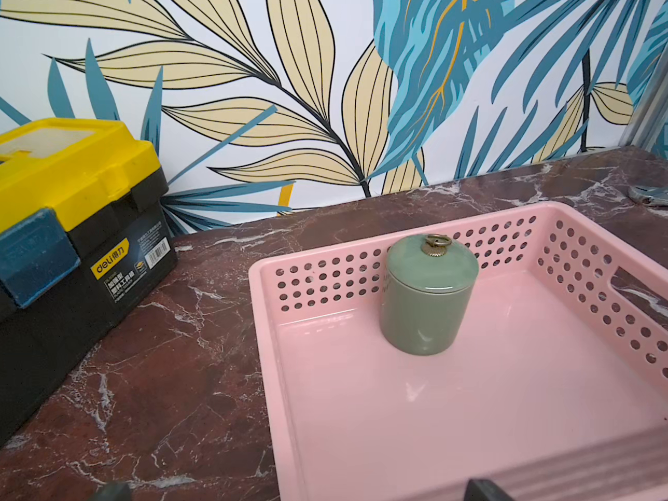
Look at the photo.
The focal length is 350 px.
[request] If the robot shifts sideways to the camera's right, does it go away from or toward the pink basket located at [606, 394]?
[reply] toward
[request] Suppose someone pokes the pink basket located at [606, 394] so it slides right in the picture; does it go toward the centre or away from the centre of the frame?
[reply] away from the centre
